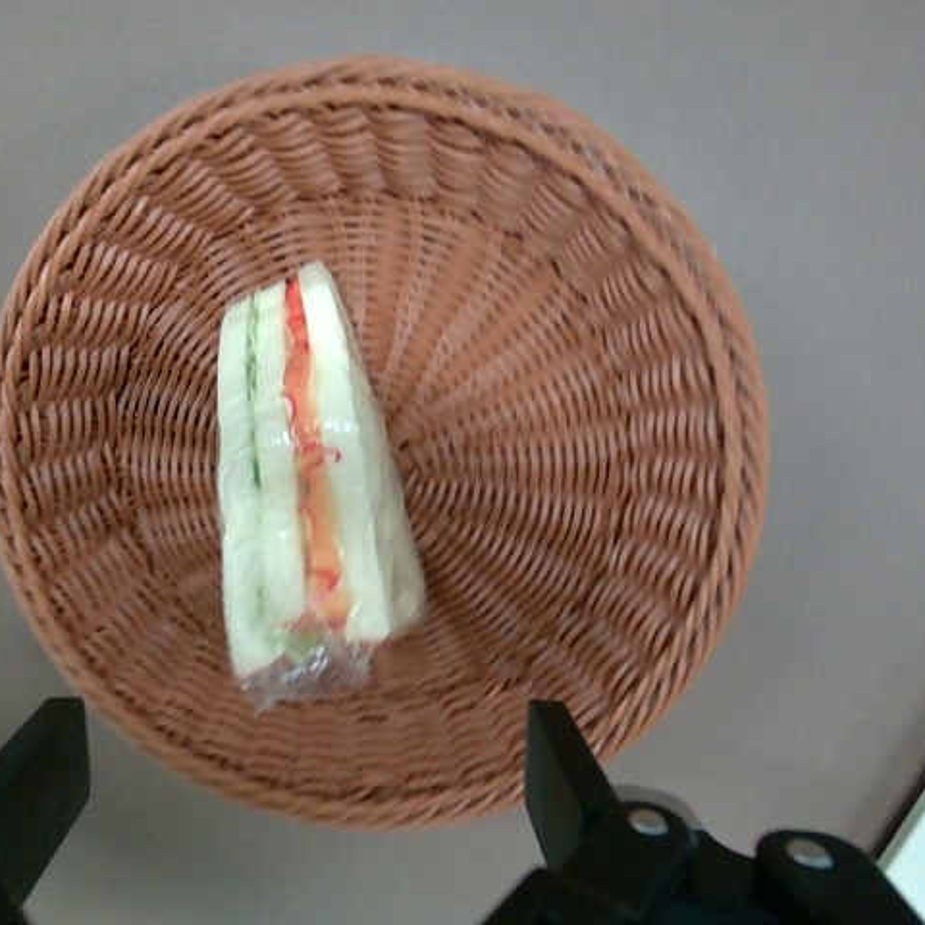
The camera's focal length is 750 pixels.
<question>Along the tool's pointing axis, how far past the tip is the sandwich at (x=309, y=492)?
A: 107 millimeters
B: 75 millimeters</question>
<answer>B: 75 millimeters</answer>
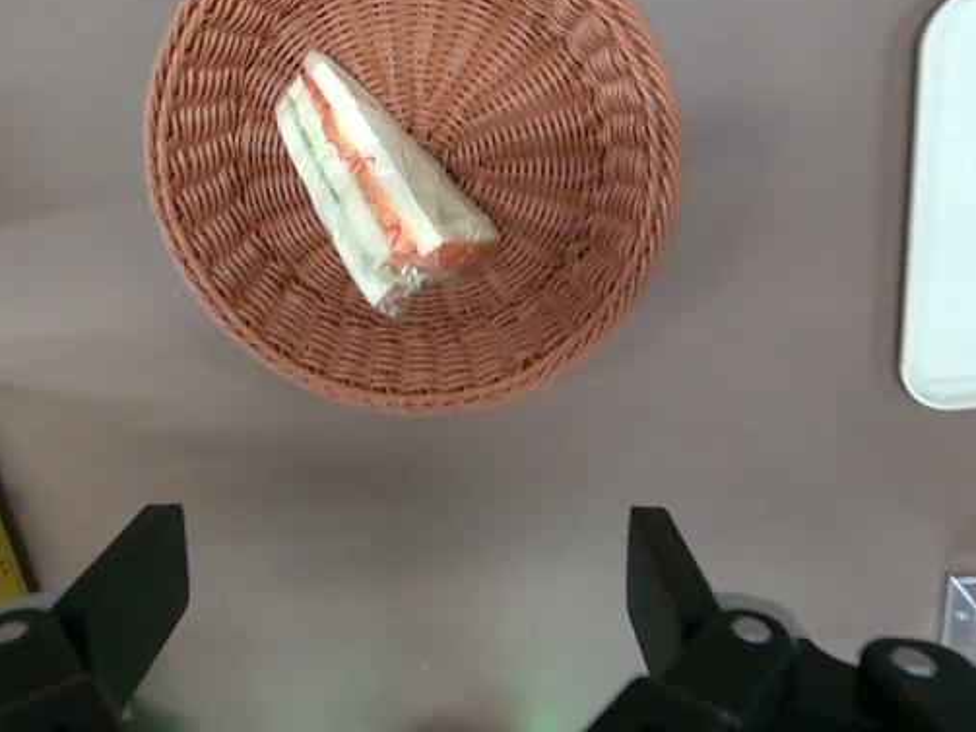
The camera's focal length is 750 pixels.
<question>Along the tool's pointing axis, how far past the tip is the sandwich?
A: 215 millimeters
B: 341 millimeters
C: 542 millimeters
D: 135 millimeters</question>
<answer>A: 215 millimeters</answer>
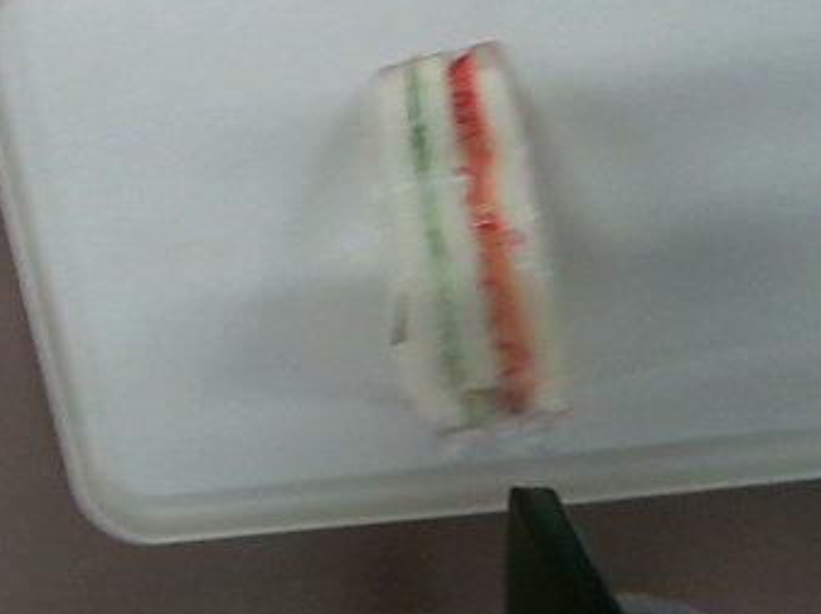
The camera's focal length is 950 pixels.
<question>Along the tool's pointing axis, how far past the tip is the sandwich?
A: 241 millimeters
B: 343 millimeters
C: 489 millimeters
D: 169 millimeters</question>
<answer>D: 169 millimeters</answer>
